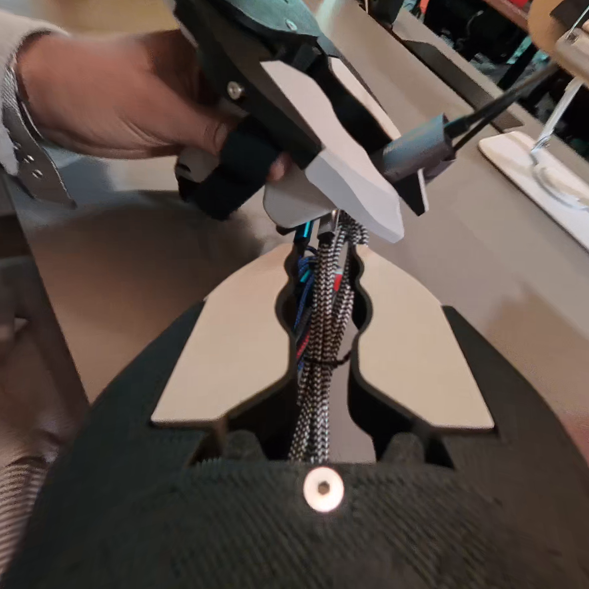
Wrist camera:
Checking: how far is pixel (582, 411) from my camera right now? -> 22.9 cm.
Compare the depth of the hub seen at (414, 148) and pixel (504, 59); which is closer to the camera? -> The hub seen at (414, 148).
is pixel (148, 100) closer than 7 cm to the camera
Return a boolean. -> False
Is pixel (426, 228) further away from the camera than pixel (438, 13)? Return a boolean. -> False
